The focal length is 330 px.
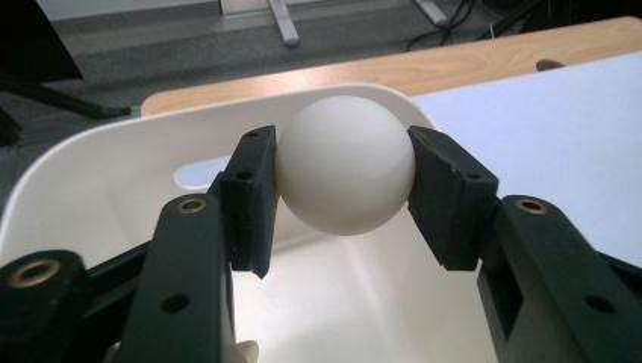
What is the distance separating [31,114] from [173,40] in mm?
653

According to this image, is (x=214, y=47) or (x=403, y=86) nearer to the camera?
(x=403, y=86)

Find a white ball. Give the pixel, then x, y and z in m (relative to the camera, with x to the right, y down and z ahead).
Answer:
(345,164), at (0.008, -0.005, 0.099)

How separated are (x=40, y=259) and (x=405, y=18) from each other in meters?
2.015

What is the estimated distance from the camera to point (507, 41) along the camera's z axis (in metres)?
0.507

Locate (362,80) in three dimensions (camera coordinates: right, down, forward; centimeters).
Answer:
(5.6, -13.5, 44.1)

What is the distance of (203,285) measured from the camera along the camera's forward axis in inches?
2.15

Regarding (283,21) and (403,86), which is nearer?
(403,86)

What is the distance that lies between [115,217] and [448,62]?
454 millimetres

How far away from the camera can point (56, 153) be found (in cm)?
14.0

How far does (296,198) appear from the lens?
0.340 ft

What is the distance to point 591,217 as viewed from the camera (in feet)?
1.022

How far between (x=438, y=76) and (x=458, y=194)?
418 mm

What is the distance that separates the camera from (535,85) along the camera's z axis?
417 mm

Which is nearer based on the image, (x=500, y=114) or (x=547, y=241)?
(x=547, y=241)

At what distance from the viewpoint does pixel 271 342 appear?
23.5 centimetres

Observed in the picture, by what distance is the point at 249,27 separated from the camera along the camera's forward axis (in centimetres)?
163.1

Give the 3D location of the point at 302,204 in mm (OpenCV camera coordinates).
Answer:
(-6, 7, 103)
